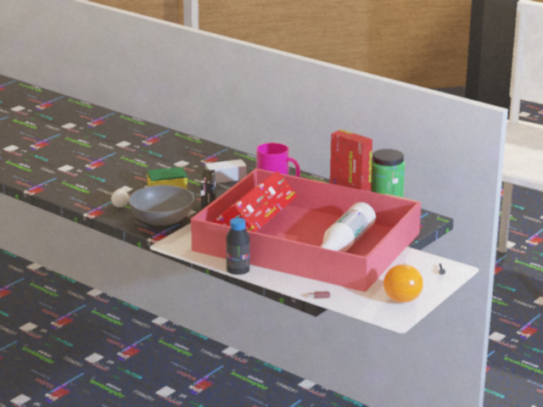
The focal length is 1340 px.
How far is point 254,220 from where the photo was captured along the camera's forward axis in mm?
2822

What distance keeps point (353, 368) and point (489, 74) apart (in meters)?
1.777

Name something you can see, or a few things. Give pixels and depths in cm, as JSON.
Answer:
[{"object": "box", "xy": [350, 160], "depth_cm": 294.9}]

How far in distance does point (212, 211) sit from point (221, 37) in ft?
2.524

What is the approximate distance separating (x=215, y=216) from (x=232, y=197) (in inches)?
3.12

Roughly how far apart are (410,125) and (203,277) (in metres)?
0.927

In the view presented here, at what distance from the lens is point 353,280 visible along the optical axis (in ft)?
8.796

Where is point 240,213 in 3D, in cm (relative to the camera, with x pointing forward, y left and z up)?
(280.2, 6.5, -2.0)

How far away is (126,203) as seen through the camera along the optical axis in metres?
3.025

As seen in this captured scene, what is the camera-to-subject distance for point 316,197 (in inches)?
118.13

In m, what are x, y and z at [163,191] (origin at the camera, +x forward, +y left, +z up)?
(3.026, 0.244, 0.028)

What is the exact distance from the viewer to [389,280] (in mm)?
2611

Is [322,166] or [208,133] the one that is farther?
[208,133]

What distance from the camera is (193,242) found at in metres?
2.828

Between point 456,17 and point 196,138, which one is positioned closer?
point 196,138

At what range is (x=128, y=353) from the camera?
384.0cm

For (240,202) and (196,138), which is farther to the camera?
(196,138)

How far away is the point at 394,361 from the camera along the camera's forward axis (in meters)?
3.484
